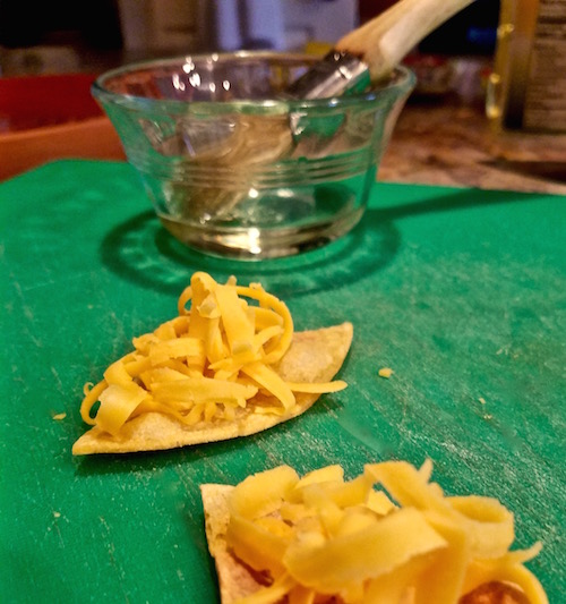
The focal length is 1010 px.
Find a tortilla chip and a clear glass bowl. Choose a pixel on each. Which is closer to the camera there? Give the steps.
Tortilla chip: pixel (174, 434), depth ≈ 24.1 cm
Clear glass bowl: pixel (249, 150), depth ≈ 30.3 cm
Compare the depths: 24.1 < 30.3
Closer: tortilla chip
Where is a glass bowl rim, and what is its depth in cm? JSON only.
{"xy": [258, 104], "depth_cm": 28.2}
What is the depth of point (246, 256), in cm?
32.3
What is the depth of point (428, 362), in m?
0.272
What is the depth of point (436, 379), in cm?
26.5
